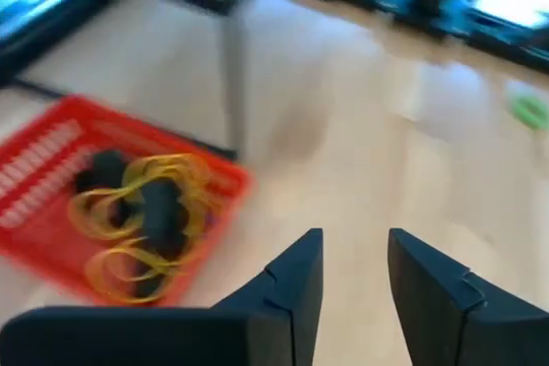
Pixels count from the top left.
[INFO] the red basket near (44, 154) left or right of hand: left
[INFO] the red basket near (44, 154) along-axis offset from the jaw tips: 12.9 cm
